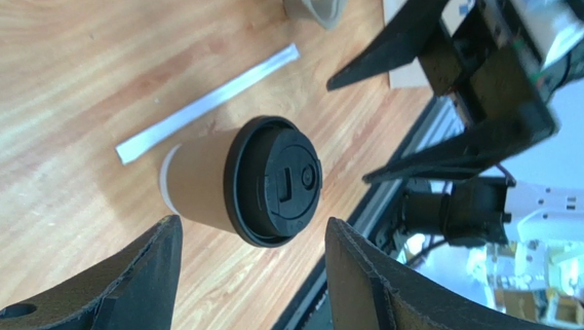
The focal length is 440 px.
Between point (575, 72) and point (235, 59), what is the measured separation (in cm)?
25.9

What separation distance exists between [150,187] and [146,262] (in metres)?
0.240

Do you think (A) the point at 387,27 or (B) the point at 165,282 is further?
(A) the point at 387,27

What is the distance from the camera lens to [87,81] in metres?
0.289

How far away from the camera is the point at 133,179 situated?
12.45 inches

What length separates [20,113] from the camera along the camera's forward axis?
0.254 meters

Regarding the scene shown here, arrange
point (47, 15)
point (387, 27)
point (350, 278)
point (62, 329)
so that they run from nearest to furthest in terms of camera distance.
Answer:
point (62, 329) < point (350, 278) < point (47, 15) < point (387, 27)

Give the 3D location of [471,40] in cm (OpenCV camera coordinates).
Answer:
(12.2, -8.5, 31.6)

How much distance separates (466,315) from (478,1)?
0.273 m

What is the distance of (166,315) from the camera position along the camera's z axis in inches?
4.64

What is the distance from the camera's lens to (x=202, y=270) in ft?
1.208

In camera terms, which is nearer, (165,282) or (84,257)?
(165,282)

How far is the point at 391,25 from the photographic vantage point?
325 mm

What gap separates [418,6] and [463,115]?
9.0 cm

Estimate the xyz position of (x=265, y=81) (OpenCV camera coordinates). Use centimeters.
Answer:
(-2.7, -8.1, 43.5)

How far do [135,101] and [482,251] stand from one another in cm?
83.2

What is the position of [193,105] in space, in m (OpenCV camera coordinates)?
(-0.082, -0.049, 0.360)

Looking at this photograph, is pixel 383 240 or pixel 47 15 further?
pixel 383 240

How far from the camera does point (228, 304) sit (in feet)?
1.287

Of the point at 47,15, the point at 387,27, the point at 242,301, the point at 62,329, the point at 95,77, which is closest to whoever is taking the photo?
the point at 62,329

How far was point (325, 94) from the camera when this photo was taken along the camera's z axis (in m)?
0.521

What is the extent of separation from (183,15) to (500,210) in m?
0.437

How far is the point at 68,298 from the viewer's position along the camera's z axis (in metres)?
0.077
